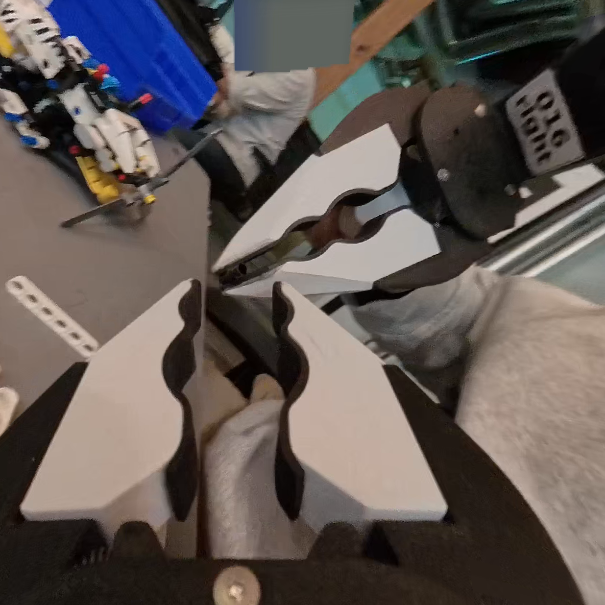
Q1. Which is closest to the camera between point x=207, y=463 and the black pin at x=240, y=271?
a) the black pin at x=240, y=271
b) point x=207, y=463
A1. a)

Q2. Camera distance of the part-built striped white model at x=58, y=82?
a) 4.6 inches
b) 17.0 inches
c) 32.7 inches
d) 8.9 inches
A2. d)

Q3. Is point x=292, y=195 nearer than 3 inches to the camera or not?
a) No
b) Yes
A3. a)

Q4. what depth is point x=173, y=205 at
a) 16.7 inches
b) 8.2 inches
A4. a)

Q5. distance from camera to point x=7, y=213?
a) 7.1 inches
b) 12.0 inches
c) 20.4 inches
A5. a)

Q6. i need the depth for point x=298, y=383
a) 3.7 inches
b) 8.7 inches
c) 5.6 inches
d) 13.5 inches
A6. a)

